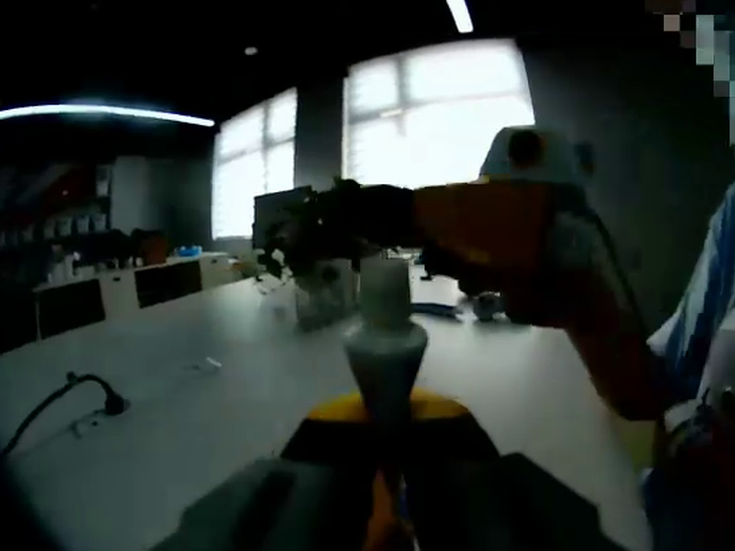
Q: What's the minimum gripper opening that fits around the white cap at (386, 290), in cm? Answer in JSON.
A: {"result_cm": 1.4}
Q: How long is the white cap at (386, 290) physically, in cm? Answer in JSON.
A: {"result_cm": 1.9}
